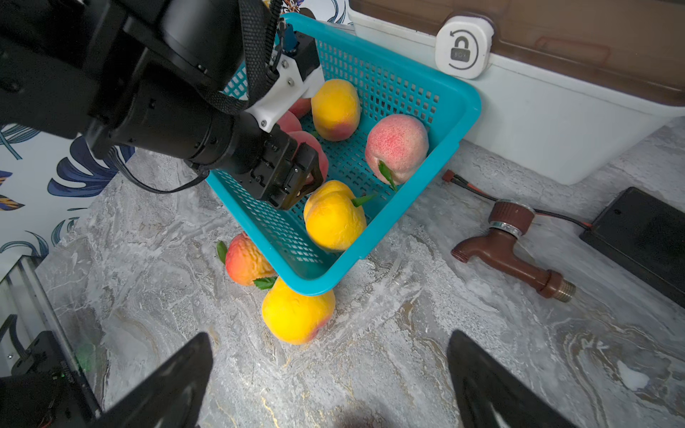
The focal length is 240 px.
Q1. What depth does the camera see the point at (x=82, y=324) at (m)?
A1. 0.397 m or so.

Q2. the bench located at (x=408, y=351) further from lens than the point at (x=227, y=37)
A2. Yes

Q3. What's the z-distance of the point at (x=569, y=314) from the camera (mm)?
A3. Somewhere near 243 mm.

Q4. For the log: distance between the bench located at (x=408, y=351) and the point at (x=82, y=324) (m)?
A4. 0.515 m or so.

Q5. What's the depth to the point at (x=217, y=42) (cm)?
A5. Depth: 13.9 cm.

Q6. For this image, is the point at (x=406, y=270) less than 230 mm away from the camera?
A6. No

